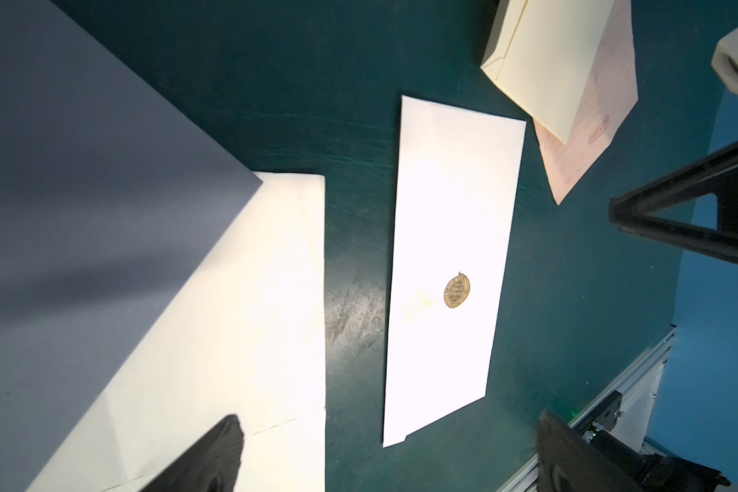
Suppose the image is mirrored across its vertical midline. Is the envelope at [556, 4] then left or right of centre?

Left

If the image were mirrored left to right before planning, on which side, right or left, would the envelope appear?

Left

